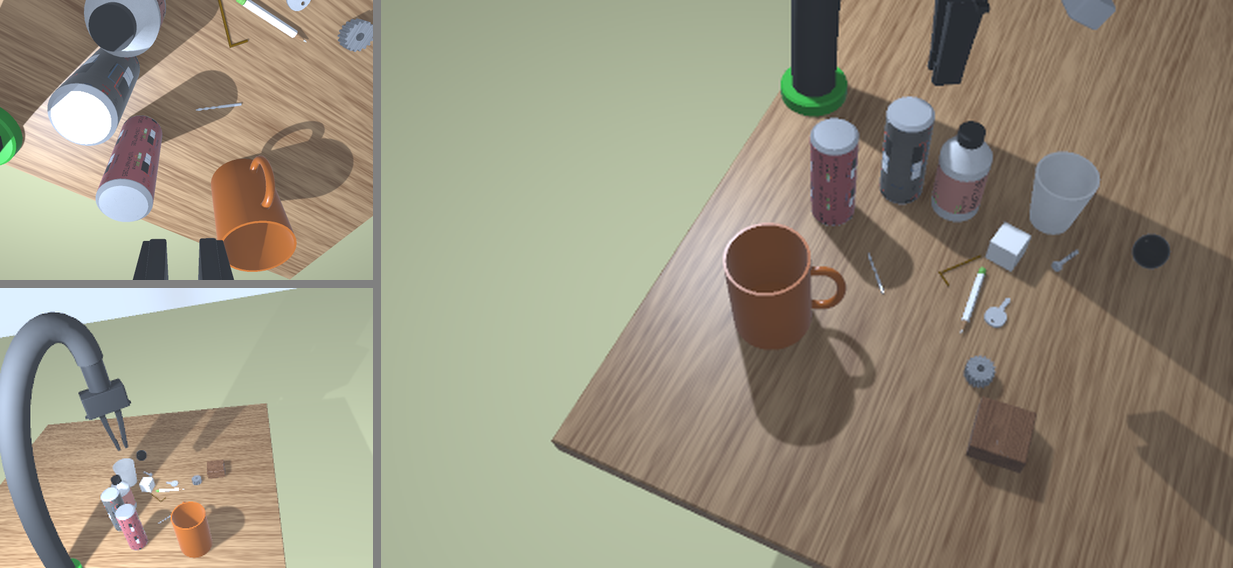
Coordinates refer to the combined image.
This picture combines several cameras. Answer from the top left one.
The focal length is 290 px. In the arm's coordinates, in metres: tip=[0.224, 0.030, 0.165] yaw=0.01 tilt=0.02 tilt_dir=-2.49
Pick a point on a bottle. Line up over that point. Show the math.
Bottle: at (124, 24)
Where the gripper would land: (184, 63)
Offset right in the image ~ -0.040 m
Offset up in the image ~ 0.062 m
Image right, in the arm's axes = (cos(yaw), sin(yaw)) = (cos(0.01), sin(0.01)) = (1.000, 0.010)
Image up, in the arm's axes = (-sin(yaw), cos(yaw)) = (-0.010, 1.000)
Move = offset right * image right + offset up * image up = -0.040 * (1.000, 0.010) + 0.062 * (-0.010, 1.000) = (-0.041, 0.062) m
Goal = tip + move = (0.224, 0.030) + (-0.041, 0.062) = (0.183, 0.092) m
Distance to move = sqrt((-0.041)**2 + 0.062**2) = 0.074 m
Lined up before moving (within 0.02 m)? 0.074 >= 0.02, so no
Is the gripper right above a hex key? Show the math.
Hex key: at (226, 28)
Where the gripper would land: (184, 63)
Offset right in the image ~ 0.044 m
Offset up in the image ~ 0.039 m
Image right, in the arm's axes = (cos(yaw), sin(yaw)) = (cos(0.01), sin(0.01)) = (1.000, 0.010)
Image up, in the arm's axes = (-sin(yaw), cos(yaw)) = (-0.010, 1.000)
Move = offset right * image right + offset up * image up = 0.044 * (1.000, 0.010) + 0.039 * (-0.010, 1.000) = (0.044, 0.039) m
Goal = tip + move = (0.224, 0.030) + (0.044, 0.039) = (0.268, 0.069) m
Distance to move = sqrt(0.044**2 + 0.039**2) = 0.059 m
Lined up (within 0.02 m)? 0.059 >= 0.02, so no
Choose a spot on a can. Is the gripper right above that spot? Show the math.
Can: at (94, 99)
Where the gripper would land: (184, 63)
Offset right in the image ~ -0.066 m
Offset up in the image ~ 0.013 m (measured in the arm's xy plane; from this camera angle, the point appears below the landing spot)
Image right, in the arm's axes = (cos(yaw), sin(yaw)) = (cos(0.01), sin(0.01)) = (1.000, 0.010)
Image up, in the arm's axes = (-sin(yaw), cos(yaw)) = (-0.010, 1.000)
Move = offset right * image right + offset up * image up = -0.066 * (1.000, 0.010) + 0.013 * (-0.010, 1.000) = (-0.066, 0.012) m
Goal = tip + move = (0.224, 0.030) + (-0.066, 0.012) = (0.158, 0.042) m
Distance to move = sqrt((-0.066)**2 + 0.012**2) = 0.067 m
Lined up (within 0.02 m)? 0.067 >= 0.02, so no
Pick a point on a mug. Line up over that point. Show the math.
Mug: at (248, 207)
Where the gripper would land: (184, 63)
Offset right in the image ~ 0.072 m
Offset up in the image ~ -0.135 m
Image right, in the arm's axes = (cos(yaw), sin(yaw)) = (cos(0.01), sin(0.01)) = (1.000, 0.010)
Image up, in the arm's axes = (-sin(yaw), cos(yaw)) = (-0.010, 1.000)
Move = offset right * image right + offset up * image up = 0.072 * (1.000, 0.010) + (-0.135) * (-0.010, 1.000) = (0.073, -0.134) m
Goal = tip + move = (0.224, 0.030) + (0.073, -0.134) = (0.297, -0.104) m
Distance to move = sqrt(0.073**2 + (-0.134)**2) = 0.153 m
Lined up before moving (within 0.02 m)? 0.153 >= 0.02, so no
